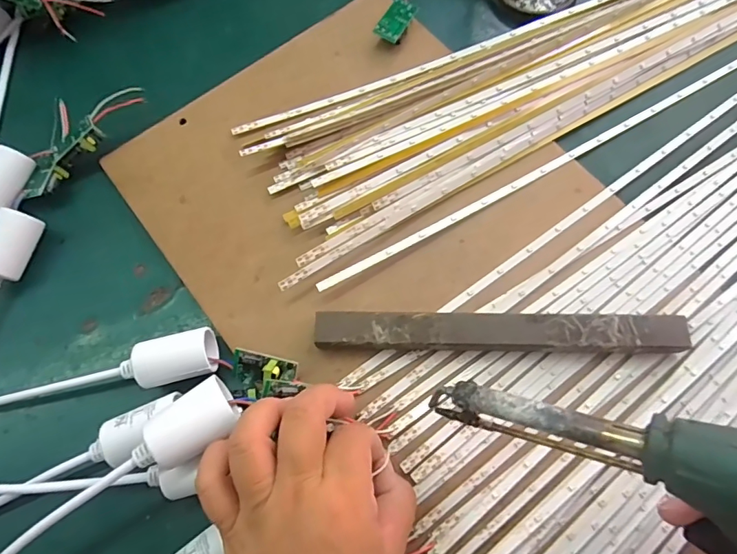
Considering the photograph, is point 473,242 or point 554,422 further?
point 473,242

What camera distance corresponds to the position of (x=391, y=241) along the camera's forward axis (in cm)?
30.6

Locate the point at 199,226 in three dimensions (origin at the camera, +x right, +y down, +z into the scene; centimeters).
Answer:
(-11.5, -3.5, 31.9)

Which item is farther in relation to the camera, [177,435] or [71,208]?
[71,208]

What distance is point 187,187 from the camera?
0.331 metres

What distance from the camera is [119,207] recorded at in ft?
1.086

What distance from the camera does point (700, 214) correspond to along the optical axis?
0.308 metres

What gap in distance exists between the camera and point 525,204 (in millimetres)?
322

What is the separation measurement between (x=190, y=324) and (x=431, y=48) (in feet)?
0.900

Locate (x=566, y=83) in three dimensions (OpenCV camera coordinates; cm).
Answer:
(14.4, -14.1, 33.8)

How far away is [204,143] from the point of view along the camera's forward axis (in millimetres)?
341

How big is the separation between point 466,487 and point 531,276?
0.134m

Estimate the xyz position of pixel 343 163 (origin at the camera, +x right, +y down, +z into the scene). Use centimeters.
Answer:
(-1.7, -7.9, 32.4)

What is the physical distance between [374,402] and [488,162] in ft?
0.589

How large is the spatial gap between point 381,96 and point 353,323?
0.171 metres

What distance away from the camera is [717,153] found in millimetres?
323

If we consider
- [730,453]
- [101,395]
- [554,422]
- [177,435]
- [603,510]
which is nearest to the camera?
[730,453]

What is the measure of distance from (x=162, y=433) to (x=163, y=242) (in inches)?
5.28

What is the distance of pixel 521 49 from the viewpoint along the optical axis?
0.347 meters

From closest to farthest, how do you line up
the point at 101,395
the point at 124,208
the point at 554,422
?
the point at 554,422, the point at 101,395, the point at 124,208

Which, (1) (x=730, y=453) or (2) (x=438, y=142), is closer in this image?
(1) (x=730, y=453)

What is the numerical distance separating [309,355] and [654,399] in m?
0.206

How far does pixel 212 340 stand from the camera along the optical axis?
299 mm
